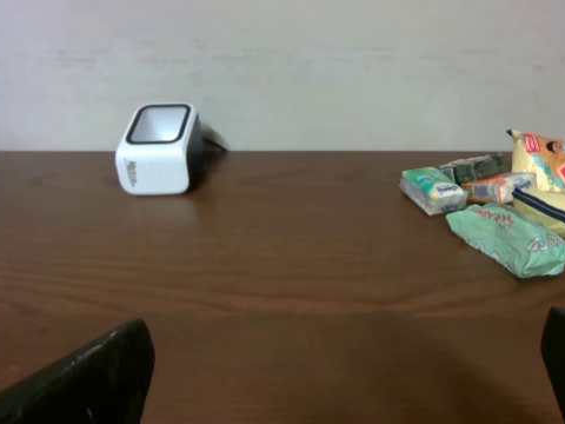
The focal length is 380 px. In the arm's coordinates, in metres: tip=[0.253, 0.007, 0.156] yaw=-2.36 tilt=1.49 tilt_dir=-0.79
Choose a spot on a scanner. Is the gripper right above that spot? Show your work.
Scanner: pixel (158, 150)
Going straight down, the gripper lands: below the picture
Gap right in the picture ≈ -0.227 m
Gap up in the picture ≈ 0.377 m
Picture right, in the arm's axes = (cos(yaw), sin(yaw)) = (cos(-2.36), sin(-2.36)) = (-0.710, -0.704)
Picture up, in the arm's axes = (-sin(yaw), cos(yaw)) = (0.704, -0.710)
Move = gap right * picture right + gap up * picture up = -0.227 * (-0.710, -0.704) + 0.377 * (0.704, -0.710) = (0.427, -0.108) m
Goal = tip + move = (0.253, 0.007) + (0.427, -0.108) = (0.680, -0.101) m
Length of the move = sqrt(0.427^2 + (-0.108)^2) = 0.440 m
Lined up (within 0.02 m)? 0.440 >= 0.02, so no
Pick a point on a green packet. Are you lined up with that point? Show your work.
Green packet: pixel (511, 239)
Going straight down, the gripper lands: below the picture
Gap right in the picture ≈ 0.157 m
Gap up in the picture ≈ 0.232 m
Picture right, in the arm's axes = (cos(yaw), sin(yaw)) = (cos(-2.36), sin(-2.36)) = (-0.710, -0.704)
Picture up, in the arm's axes = (-sin(yaw), cos(yaw)) = (0.704, -0.710)
Move = gap right * picture right + gap up * picture up = 0.157 * (-0.710, -0.704) + 0.232 * (0.704, -0.710) = (0.052, -0.275) m
Goal = tip + move = (0.253, 0.007) + (0.052, -0.275) = (0.305, -0.268) m
Length of the move = sqrt(0.052^2 + (-0.275)^2) = 0.280 m
Lined up (within 0.02 m)? 0.280 >= 0.02, so no
